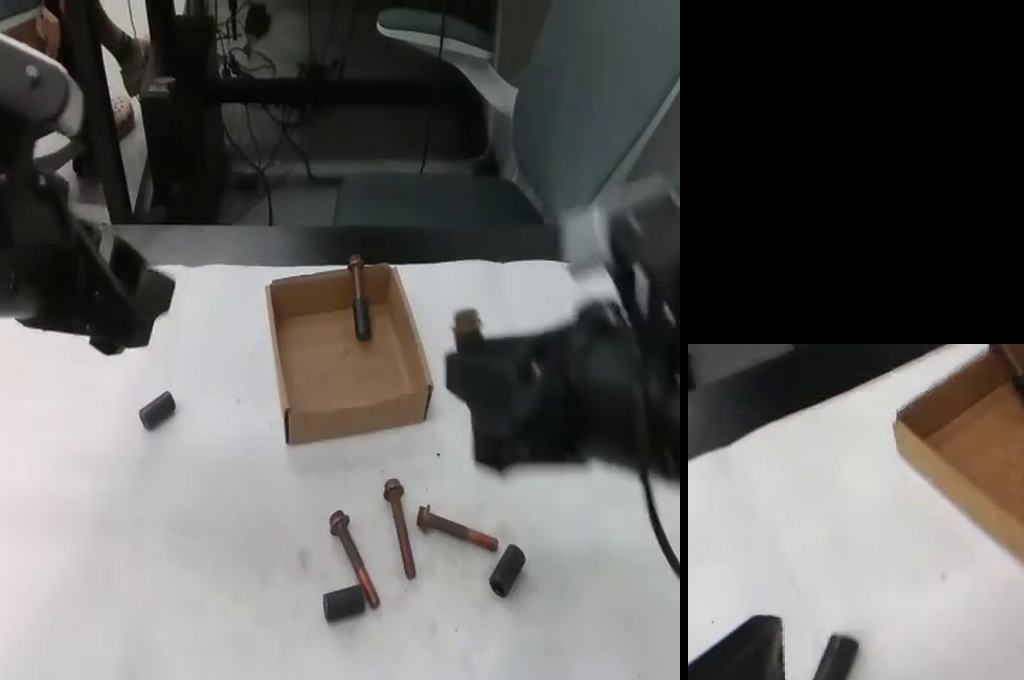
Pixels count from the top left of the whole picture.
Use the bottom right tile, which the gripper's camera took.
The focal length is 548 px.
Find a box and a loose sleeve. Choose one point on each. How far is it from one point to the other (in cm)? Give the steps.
Box: at (972, 505), depth ≈ 35.4 cm
Loose sleeve: at (835, 663), depth ≈ 30.9 cm
Offset in the image plane ≈ 12.0 cm
Depth offset = 35.4 - 30.9 = 4.5 cm
Straight-line distance = √(offset in the image plane² + depth offset²) = √(12.0² + 4.5²) = 12.8 cm
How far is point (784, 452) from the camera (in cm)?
41.0
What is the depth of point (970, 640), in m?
0.329
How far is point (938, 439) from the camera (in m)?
0.412
